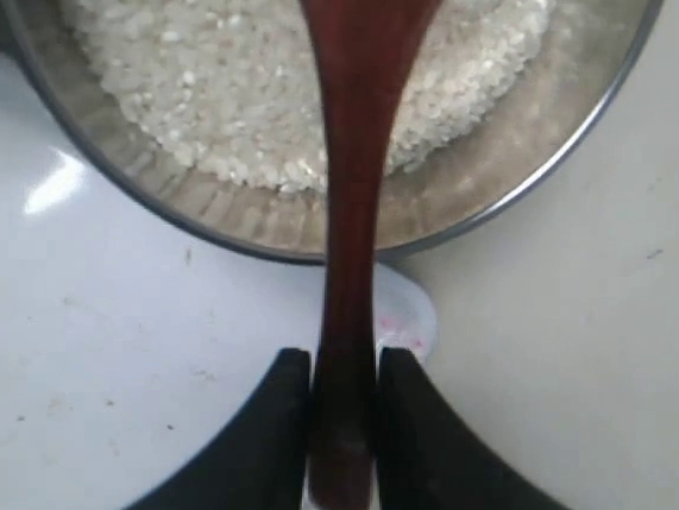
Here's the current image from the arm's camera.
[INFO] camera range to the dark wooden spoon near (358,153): 3.4 inches
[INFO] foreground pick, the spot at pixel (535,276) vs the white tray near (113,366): The white tray near (113,366)
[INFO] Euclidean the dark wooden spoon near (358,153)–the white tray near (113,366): 6.4 inches
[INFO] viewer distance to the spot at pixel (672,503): 15.0 inches
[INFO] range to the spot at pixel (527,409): 11.6 inches
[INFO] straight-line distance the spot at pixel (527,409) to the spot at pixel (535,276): 3.2 inches
